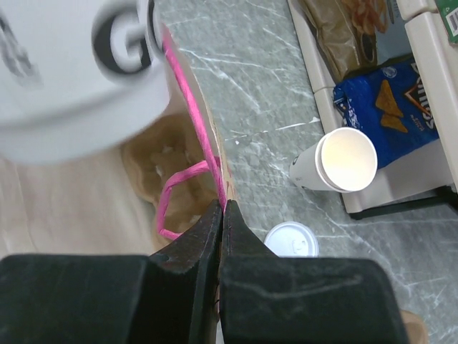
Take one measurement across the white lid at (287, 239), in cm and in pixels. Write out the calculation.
True span: about 8.6 cm
Edges: (265, 239), (316, 239)
Span in pixels = 316 - 265 = 51 px
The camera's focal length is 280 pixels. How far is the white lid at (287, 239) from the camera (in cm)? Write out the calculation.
Distance = focal length * true span / span in pixels = 280 * 8.6 / 51 = 47.2 cm
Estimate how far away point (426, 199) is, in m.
0.449
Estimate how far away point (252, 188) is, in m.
0.471
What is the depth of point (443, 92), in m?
0.310
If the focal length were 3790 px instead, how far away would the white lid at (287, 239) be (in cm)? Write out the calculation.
Distance = focal length * true span / span in pixels = 3790 * 8.6 / 51 = 639.1 cm
